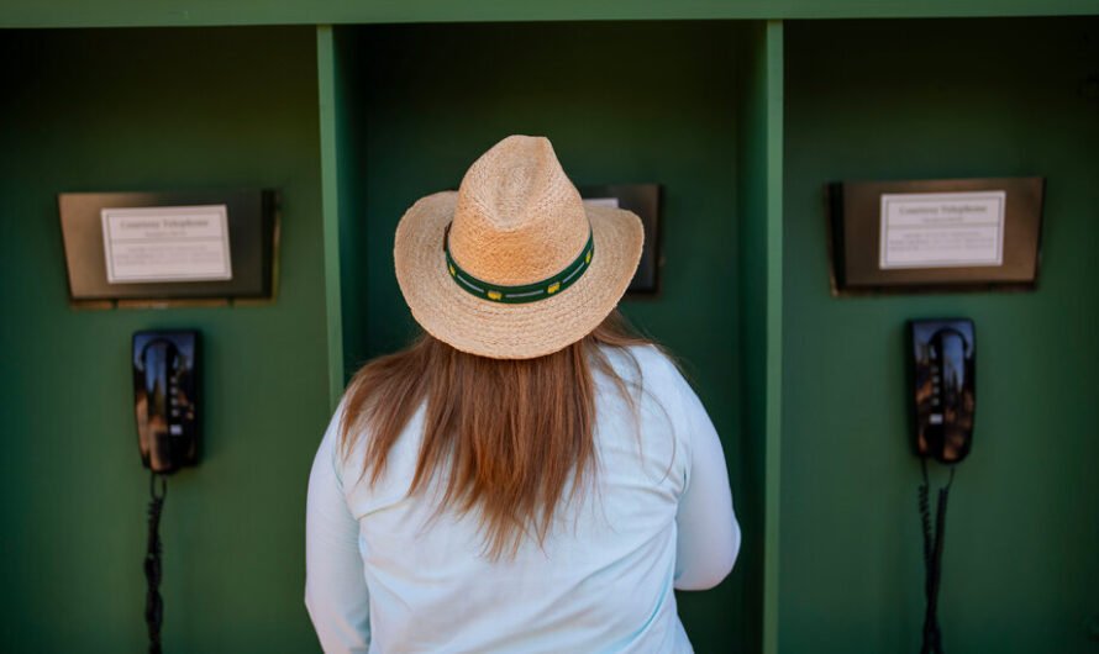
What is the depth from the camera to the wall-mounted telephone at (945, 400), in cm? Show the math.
Edges: (940, 319), (947, 464)
True size across the view ≈ 37.6 cm
Size in the image = √((947 − 940)² + (464 − 319)²) = 145 px
Focal length ≈ 900 px
Depth = focal length × true size / size in the image = 900 × 37.6 / 145 = 233.4 cm
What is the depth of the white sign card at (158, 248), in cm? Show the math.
Edges: (103, 246), (229, 241)
True size across the view ≈ 32.8 cm
Size in the image = √((229 − 103)² + (246 − 241)²) = 126 px
Depth = focal length × true size / size in the image = 900 × 32.8 / 126 = 234.3 cm
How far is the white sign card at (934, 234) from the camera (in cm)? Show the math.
Edges: (879, 231), (1004, 228)
True size across the view ≈ 32.6 cm
Size in the image = √((1004 − 879)² + (231 − 228)²) = 125 px
Depth = focal length × true size / size in the image = 900 × 32.6 / 125 = 234.7 cm
